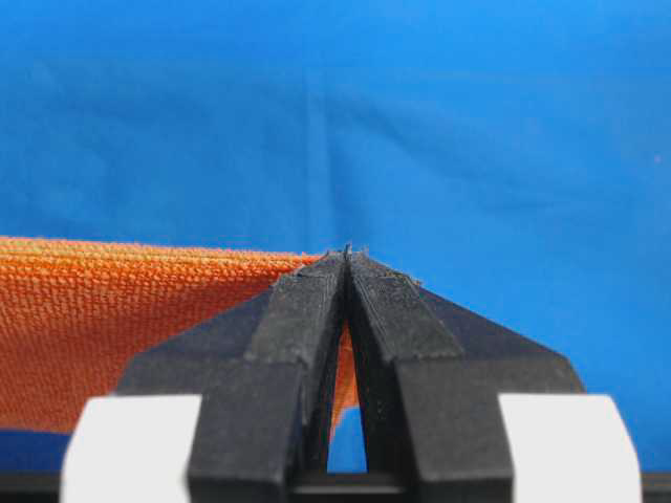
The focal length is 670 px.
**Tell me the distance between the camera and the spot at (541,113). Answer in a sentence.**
Looking through the camera, the spot at (541,113) is about 38.4 cm away.

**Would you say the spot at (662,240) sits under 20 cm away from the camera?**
No

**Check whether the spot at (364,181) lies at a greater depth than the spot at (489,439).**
Yes

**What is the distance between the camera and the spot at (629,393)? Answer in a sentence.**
Seen from the camera, the spot at (629,393) lies at a depth of 32.0 cm.

